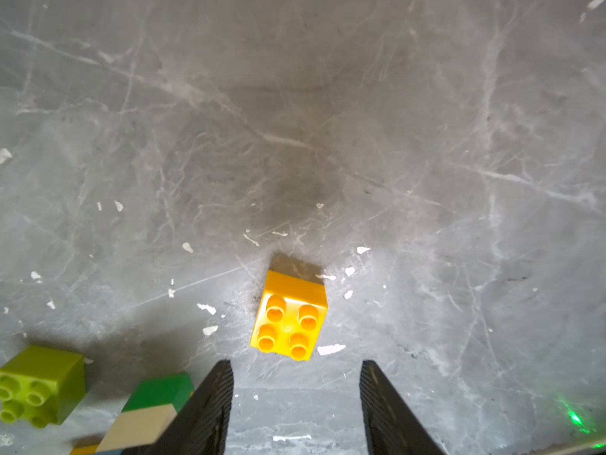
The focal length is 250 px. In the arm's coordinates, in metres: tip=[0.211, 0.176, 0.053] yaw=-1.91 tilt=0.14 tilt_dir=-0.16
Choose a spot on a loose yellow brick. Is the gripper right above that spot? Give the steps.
Loose yellow brick: pixel (289, 315)
Going straight down, the gripper lands at: (294, 317)
Offset right in the image ≈ -0.003 m
Offset up in the image ≈ 0.001 m
Image right, in the arm's axes = (cos(yaw), sin(yaw)) = (cos(-1.91), sin(-1.91)) = (-0.333, -0.943)
Image up, in the arm's axes = (-sin(yaw), cos(yaw)) = (0.943, -0.333)
Move = offset right * image right + offset up * image up = -0.003 * (-0.333, -0.943) + 0.001 * (0.943, -0.333) = (0.002, 0.002) m
Goal = tip + move = (0.211, 0.176) + (0.002, 0.002) = (0.213, 0.178) m
Length of the move = sqrt(0.002^2 + 0.002^2) = 0.003 m
Lined up (within 0.02 m)? 0.003 < 0.02, so yes
